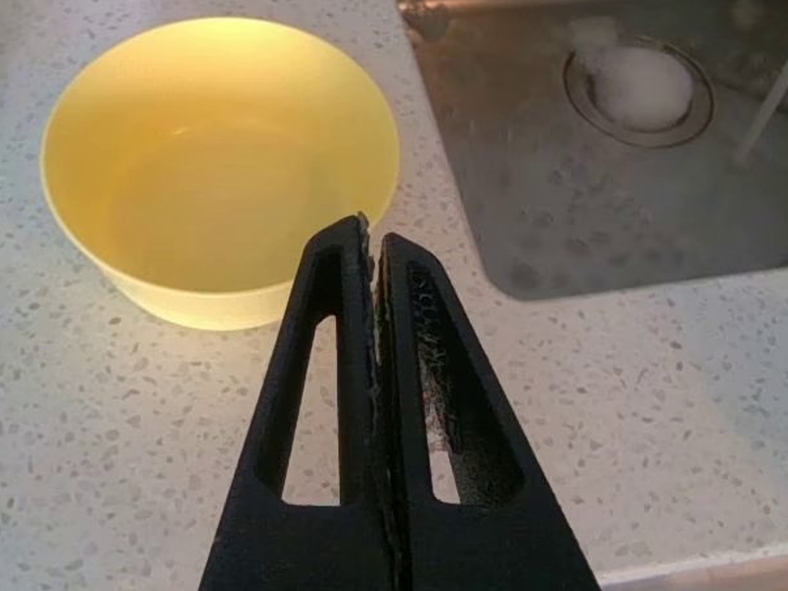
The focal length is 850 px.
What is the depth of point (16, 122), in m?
0.350
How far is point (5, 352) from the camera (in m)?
0.298
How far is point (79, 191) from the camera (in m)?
0.308
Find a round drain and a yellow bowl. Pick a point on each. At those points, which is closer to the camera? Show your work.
Round drain: at (576, 83), depth ~ 63.3 cm
Yellow bowl: at (222, 144), depth ~ 34.0 cm
Comparison: 34.0 < 63.3
Answer: yellow bowl
